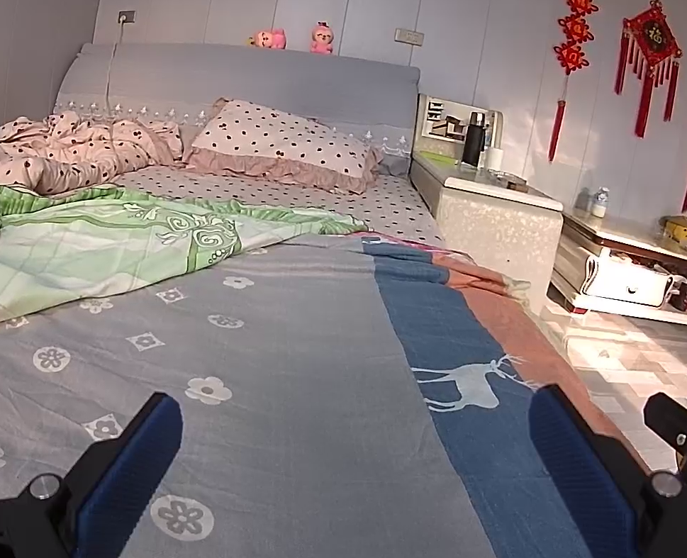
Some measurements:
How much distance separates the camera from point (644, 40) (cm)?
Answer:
Looks like 202.6 cm.
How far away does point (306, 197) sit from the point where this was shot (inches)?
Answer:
I'd say 60.5 in.
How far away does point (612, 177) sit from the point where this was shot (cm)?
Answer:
About 240.8 cm.
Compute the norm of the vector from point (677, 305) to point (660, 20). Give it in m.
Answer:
That's roughly 1.905 m.
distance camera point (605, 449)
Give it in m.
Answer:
The camera is 0.077 m from point (605, 449).
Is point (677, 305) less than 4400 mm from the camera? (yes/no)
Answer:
yes
